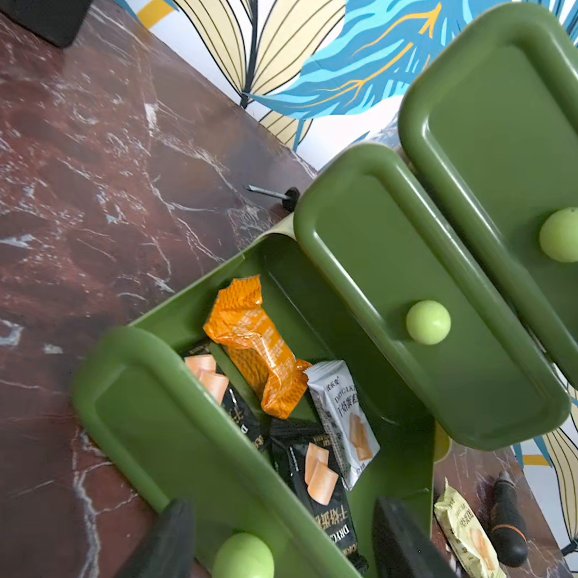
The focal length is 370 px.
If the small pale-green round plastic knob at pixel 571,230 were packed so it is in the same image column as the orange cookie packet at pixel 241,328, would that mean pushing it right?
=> No
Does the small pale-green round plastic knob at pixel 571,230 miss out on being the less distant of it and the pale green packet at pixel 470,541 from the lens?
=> No
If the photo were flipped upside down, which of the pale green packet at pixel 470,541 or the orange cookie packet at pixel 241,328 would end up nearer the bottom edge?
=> The orange cookie packet
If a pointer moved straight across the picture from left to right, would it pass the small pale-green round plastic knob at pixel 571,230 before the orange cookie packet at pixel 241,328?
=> No
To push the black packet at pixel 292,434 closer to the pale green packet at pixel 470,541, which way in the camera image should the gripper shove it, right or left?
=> Right
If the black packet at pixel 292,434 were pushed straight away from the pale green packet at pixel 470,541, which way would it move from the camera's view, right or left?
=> Left
